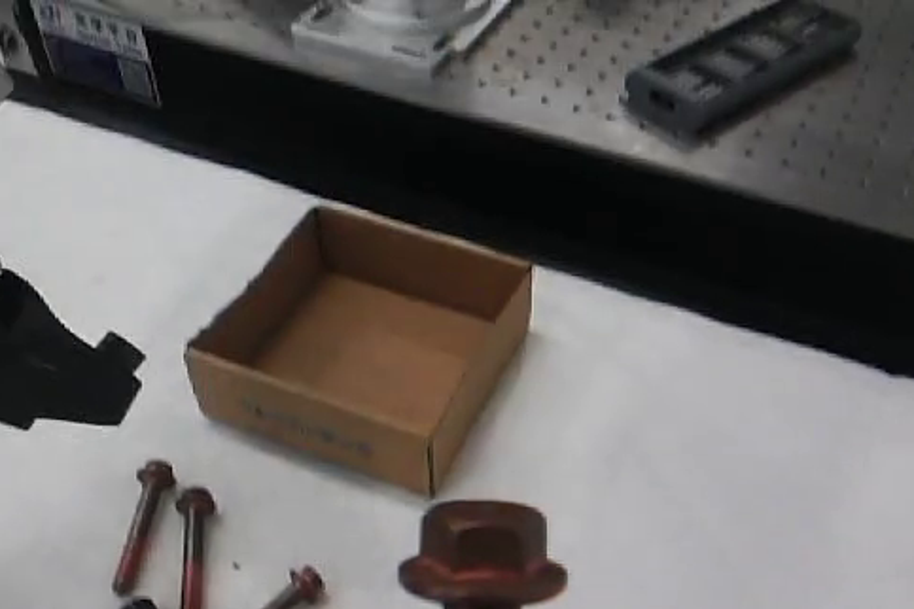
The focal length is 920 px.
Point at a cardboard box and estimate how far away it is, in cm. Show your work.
Position in the image: (315, 426)
Endpoints: (235, 297), (497, 386)
Size in the image = sqrt((497 - 235)^2 + (386 - 297)^2) = 277 px
Actual size ≈ 16.2 cm
Distance from the camera = focal length * actual size / size in the image = 920 * 16.2 / 277 = 53.8 cm
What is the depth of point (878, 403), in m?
0.556
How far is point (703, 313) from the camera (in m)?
0.631
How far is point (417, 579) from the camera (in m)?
0.103
